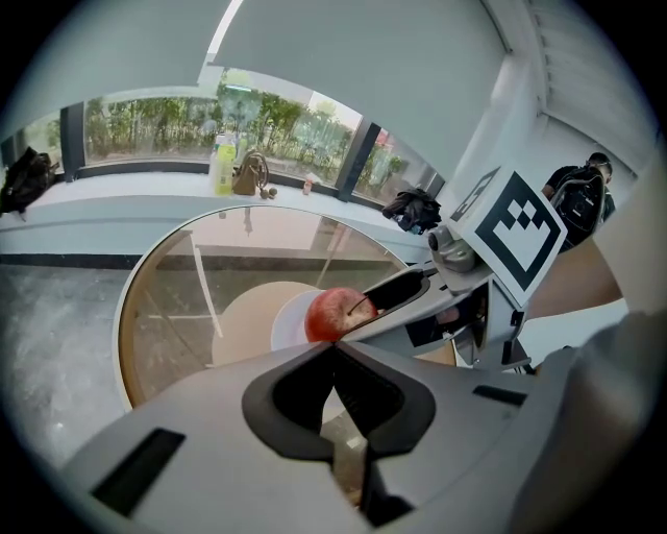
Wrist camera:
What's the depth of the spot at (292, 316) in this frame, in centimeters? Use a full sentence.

In camera coordinates, the spot at (292, 316) has a depth of 19.4 centimeters.

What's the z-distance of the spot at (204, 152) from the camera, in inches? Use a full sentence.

The camera is separated from the spot at (204, 152) by 23.3 inches.

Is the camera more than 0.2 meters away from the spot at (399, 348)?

nope

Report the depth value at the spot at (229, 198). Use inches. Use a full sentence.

Relative to the camera, the spot at (229, 198) sits at a depth of 20.1 inches.

